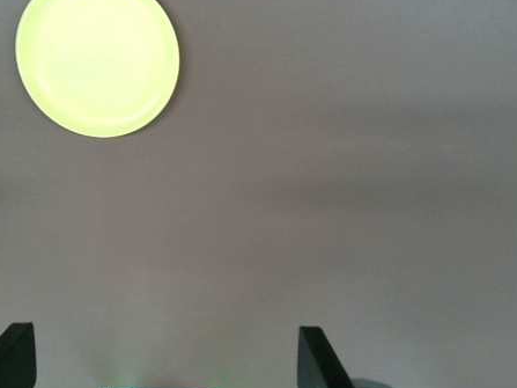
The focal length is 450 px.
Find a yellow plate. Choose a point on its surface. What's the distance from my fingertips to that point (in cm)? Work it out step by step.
Where the fingertips would meet: pixel (171, 337), depth: about 16.4 cm
Yellow plate: pixel (96, 39), depth: about 51.8 cm
Ahead = object depth - fingertip depth = 51.8 - 16.4 = 35.4 cm
Right of the fingertips: about -11.0 cm
Down from the fingertips: about -21.6 cm
Total distance = sqrt(ahead^2 + right^2 + down^2) = sqrt(35.4^2 + (-11.0)^2 + (-21.6)^2) = 42.9 cm
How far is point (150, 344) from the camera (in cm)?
67.5
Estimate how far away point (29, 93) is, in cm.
52.7
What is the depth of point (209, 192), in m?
0.588
